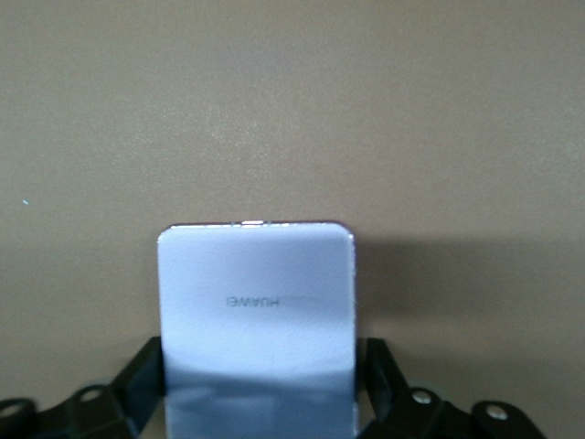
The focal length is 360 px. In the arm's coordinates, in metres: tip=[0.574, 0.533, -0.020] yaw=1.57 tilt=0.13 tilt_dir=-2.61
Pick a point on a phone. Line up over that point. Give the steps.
Phone: at (257, 320)
Spot straight below the gripper: (271, 349)
Offset right in the image: about -0.001 m
Offset up in the image: about 0.023 m
Image right, in the arm's axes = (cos(yaw), sin(yaw)) = (cos(1.57), sin(1.57)) = (0.001, 1.000)
Image up, in the arm's axes = (-sin(yaw), cos(yaw)) = (-1.000, 0.001)
Move = offset right * image right + offset up * image up = -0.001 * (0.001, 1.000) + 0.023 * (-1.000, 0.001) = (-0.023, -0.001) m
Goal = tip + move = (0.574, 0.533) + (-0.023, -0.001) = (0.551, 0.532) m
Length of the move = sqrt((-0.023)^2 + (-0.001)^2) = 0.023 m
Already lined up (within 0.02 m)? 0.023 >= 0.02, so no
